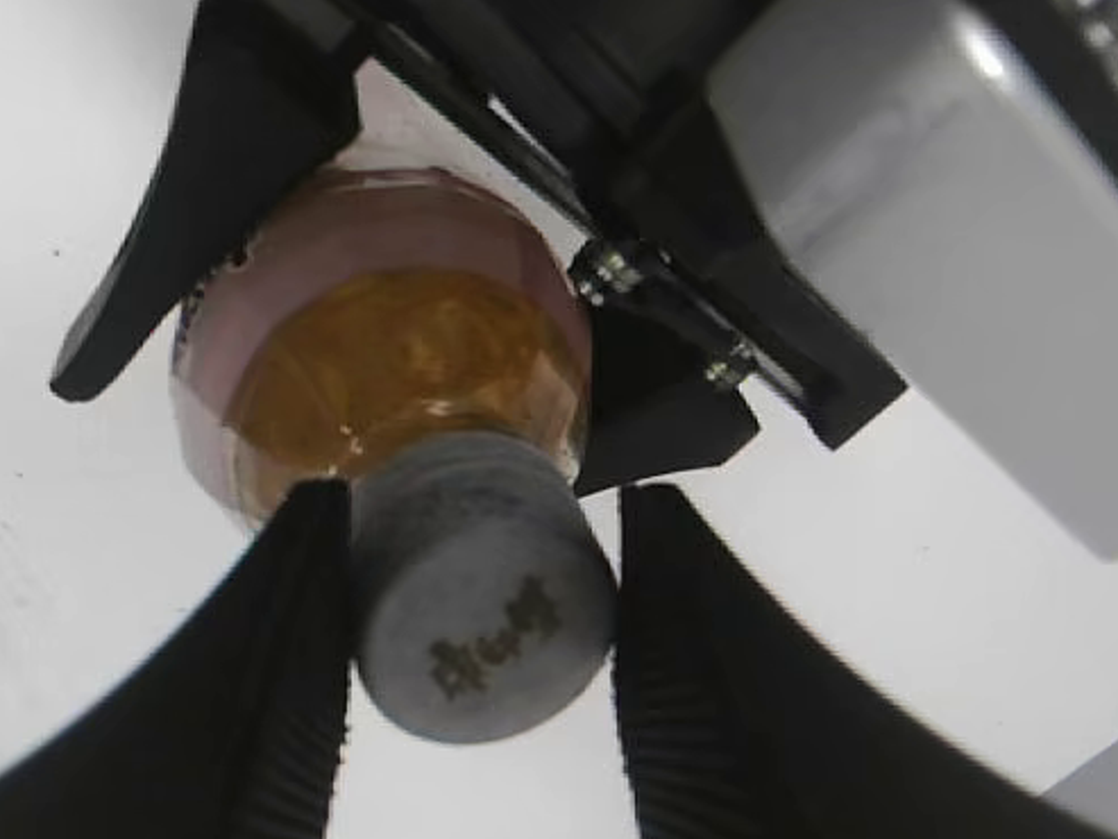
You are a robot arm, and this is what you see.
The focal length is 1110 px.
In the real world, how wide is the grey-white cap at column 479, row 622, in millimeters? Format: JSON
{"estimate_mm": 25}
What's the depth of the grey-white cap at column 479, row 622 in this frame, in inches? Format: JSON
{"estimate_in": 4.2}
